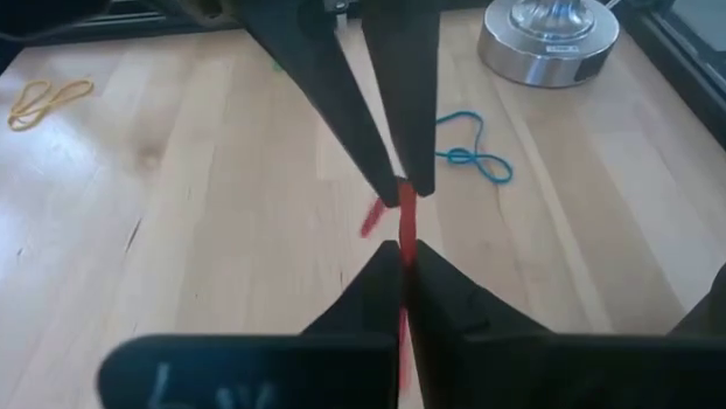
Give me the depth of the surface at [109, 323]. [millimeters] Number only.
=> 257
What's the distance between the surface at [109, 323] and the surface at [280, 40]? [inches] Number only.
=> 10.2
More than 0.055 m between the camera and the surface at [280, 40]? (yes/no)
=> Yes
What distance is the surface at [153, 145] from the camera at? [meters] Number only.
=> 0.355
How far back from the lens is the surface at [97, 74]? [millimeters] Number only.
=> 428
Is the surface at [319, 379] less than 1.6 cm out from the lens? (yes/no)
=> No
